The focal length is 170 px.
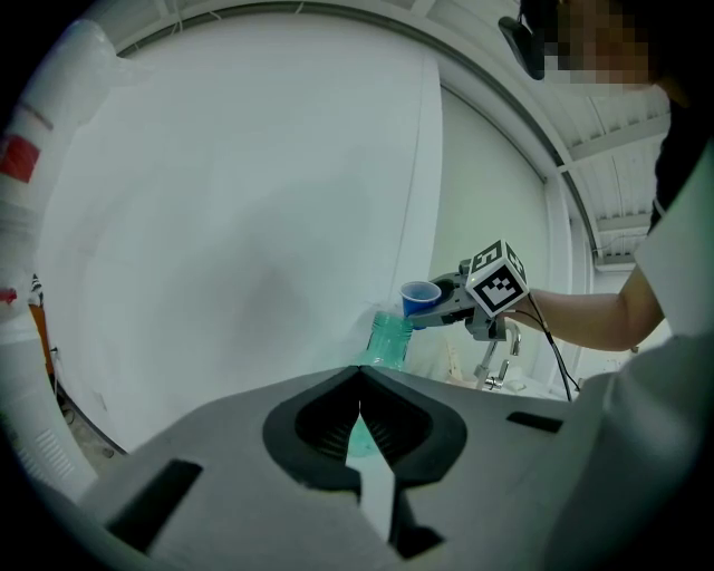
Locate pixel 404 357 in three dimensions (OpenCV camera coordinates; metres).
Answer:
(0.074, 0.117, 0.252)

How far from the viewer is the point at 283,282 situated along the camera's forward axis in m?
0.329

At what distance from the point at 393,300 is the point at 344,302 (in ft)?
0.380

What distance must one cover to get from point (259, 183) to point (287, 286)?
239 millimetres

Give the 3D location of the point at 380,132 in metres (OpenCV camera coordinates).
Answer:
(0.064, -0.426, 0.373)

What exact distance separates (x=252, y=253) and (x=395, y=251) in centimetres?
31.5

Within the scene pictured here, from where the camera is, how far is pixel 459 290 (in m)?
0.254

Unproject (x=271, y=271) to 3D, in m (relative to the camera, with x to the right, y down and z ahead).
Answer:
(-0.177, -0.026, 0.323)

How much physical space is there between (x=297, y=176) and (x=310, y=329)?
0.340 meters

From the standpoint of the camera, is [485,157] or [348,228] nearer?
[348,228]

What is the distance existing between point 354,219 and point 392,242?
0.103m

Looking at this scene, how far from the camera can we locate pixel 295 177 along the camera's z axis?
1.071ft

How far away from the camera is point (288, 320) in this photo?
33.3 cm

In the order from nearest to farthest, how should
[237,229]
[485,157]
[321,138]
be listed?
1. [237,229]
2. [321,138]
3. [485,157]

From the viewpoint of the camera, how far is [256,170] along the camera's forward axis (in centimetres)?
30.4

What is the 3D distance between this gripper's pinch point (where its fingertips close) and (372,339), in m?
0.143

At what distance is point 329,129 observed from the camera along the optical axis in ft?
1.114

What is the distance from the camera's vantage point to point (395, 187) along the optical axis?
1.262ft

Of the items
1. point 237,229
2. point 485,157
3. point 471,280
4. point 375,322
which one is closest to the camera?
point 471,280

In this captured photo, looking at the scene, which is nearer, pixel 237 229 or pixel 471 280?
pixel 471 280

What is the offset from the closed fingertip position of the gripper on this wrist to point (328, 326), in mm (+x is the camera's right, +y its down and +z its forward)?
(-71, 37, 243)

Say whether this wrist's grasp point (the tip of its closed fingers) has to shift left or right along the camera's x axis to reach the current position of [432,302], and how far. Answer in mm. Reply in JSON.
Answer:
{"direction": "right", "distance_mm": 118}

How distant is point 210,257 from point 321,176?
0.302 metres

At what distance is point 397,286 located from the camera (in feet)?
1.281

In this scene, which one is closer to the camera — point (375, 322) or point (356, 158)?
point (375, 322)

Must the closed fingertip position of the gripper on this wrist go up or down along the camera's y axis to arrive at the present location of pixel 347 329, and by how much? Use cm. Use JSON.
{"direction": "down", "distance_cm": 4.7}

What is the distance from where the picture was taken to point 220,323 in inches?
11.66
